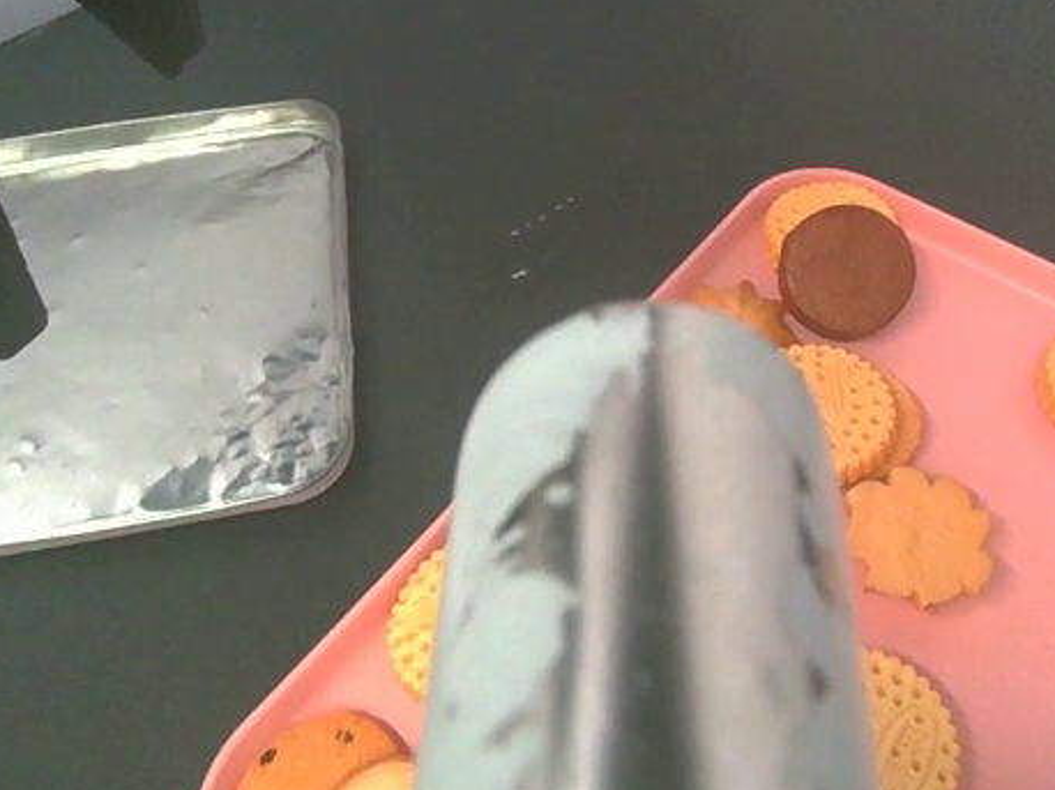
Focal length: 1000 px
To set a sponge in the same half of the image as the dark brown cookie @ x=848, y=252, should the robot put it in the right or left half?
right
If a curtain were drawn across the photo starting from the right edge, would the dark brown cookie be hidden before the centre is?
yes
